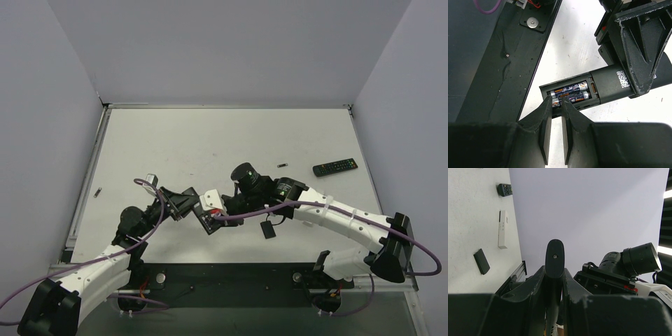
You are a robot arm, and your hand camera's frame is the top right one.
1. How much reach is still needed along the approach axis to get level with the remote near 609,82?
Looks like 14 mm.
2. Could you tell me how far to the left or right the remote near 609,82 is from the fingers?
Should be 57 mm to the right.
